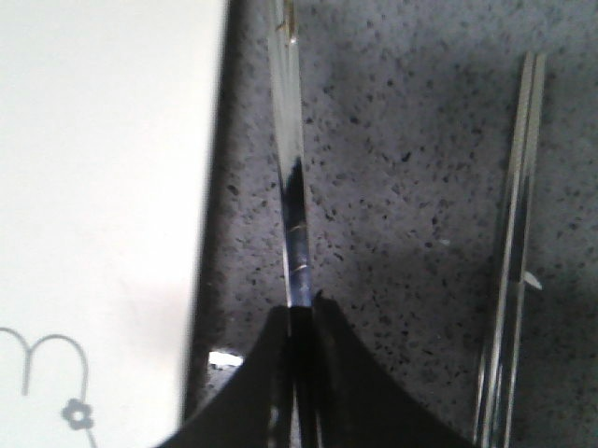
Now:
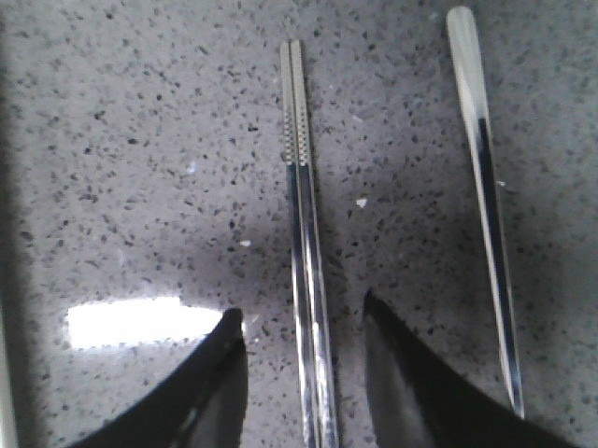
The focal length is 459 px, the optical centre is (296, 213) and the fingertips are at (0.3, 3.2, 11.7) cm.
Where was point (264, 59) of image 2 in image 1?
[504, 65]
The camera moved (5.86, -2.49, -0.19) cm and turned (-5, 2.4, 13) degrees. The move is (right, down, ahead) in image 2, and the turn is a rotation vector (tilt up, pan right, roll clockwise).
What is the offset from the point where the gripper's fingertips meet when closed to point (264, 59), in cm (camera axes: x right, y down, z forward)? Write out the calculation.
In image 1: (504, 65)
Lens distortion: small
Without the rotation = (504, 65) rotated by (5, -2.4, -13) degrees = (445, -20)
Disparity in x = 445 - 264 = 181 px
Pixels from centre = 445 - 296 = 149 px
Depth = (focal length * move right - pixels from centre * move ahead) / disparity = (459 * 5.86 - 149 * (-0.19)) / 181 = (2689.74 - (-28.31)) / 181 = 2718.05 / 181 = 15.0 cm
Right of the camera = (x - centre x) * depth / focal length = (264 - 296) * 15.0 / 459 = -1.0 cm
Down from the camera = (y - centre y) * depth / focal length = (59 - 213) * 15.0 / 459 = -5.0 cm
Offset = (right, down, depth) - fingertips = (-1.0, -5.0, 15.0) - (0.3, 3.2, 11.7) = (-1.3, -8.2, 3.3) cm
Between the fingers? no
